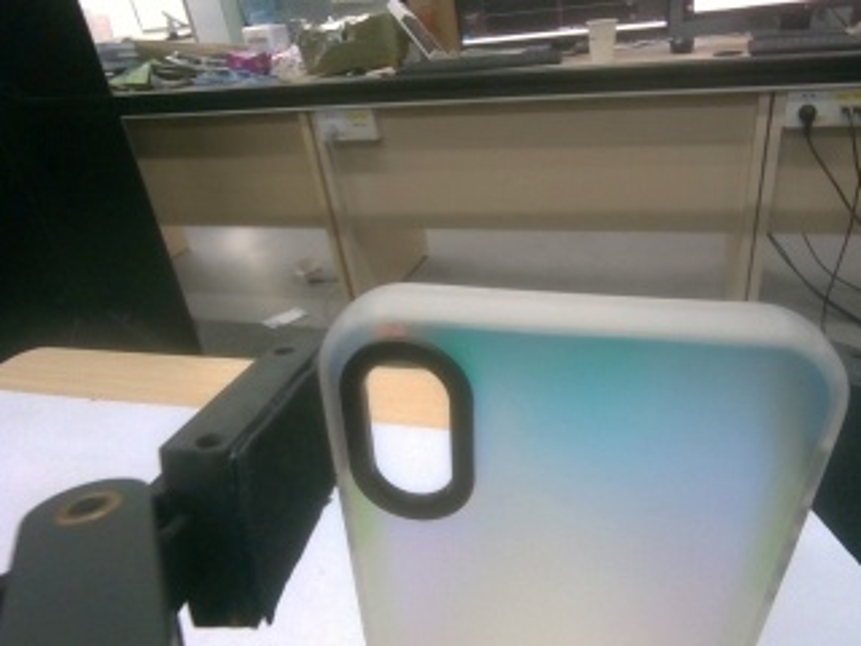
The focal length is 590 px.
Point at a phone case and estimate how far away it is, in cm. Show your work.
Pixel: (598, 472)
Edges: (334, 464), (824, 464)
Span in the image = 824 − 334 = 490 px
True span ≈ 6.6 cm
Distance = focal length × true span ÷ span in the image = 590 × 6.6 ÷ 490 = 7.9 cm
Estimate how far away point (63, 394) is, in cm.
52.7
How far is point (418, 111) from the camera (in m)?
1.562
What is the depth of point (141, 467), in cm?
40.8
